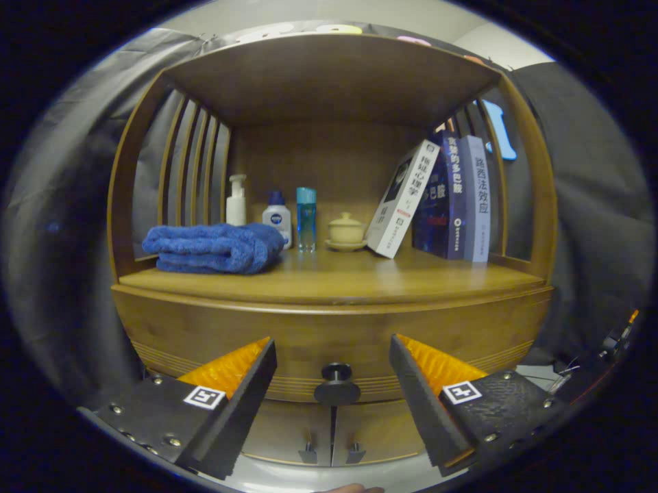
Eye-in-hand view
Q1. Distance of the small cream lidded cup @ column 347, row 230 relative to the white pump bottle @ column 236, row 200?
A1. 24.5 cm

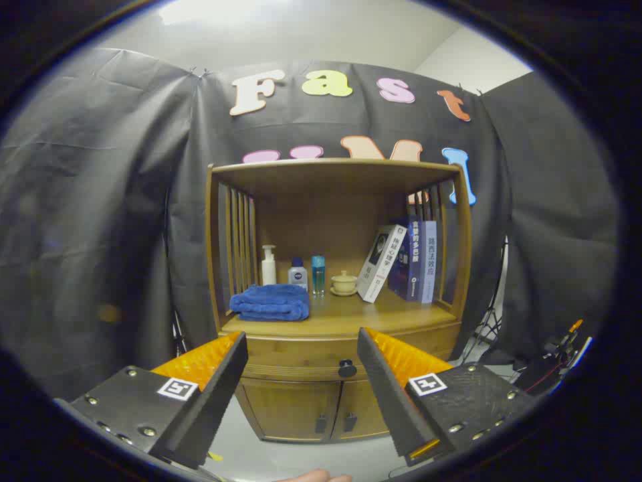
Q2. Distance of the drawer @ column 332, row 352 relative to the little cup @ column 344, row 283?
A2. 29.0 cm

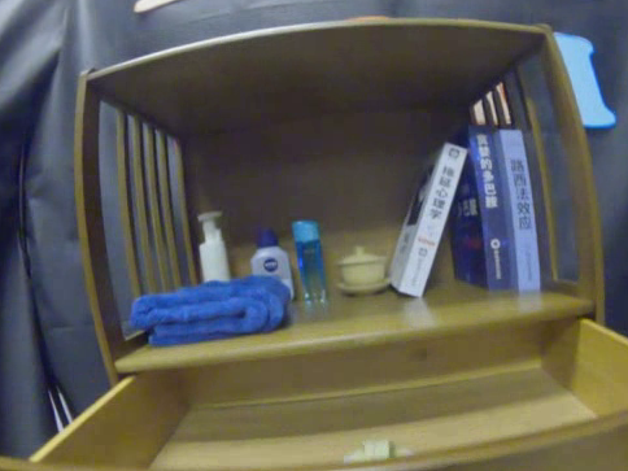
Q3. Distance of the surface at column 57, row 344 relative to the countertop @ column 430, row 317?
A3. 73.1 cm

